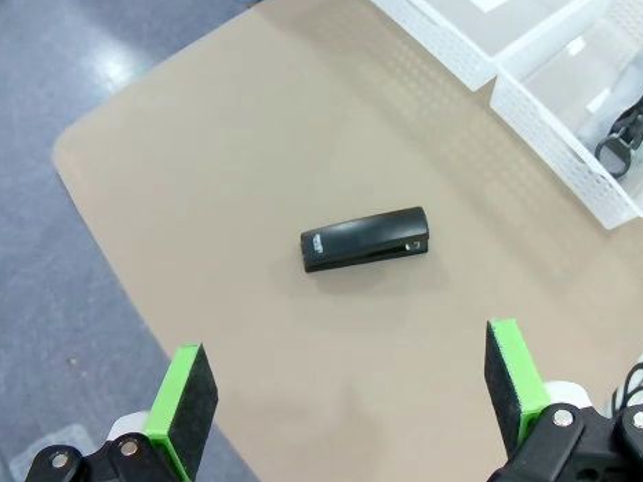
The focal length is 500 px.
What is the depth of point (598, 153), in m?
0.441
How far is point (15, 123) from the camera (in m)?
1.647
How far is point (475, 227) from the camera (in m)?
0.482
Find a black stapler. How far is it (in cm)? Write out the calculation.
Location: (392, 235)
Edges: (302, 250), (426, 229)
Size in the image = sqrt((426 - 302)^2 + (250 - 229)^2) = 126 px
Real size ≈ 11.1 cm
Depth = focal length * real size / size in the image = 500 * 11.1 / 126 = 44.0 cm
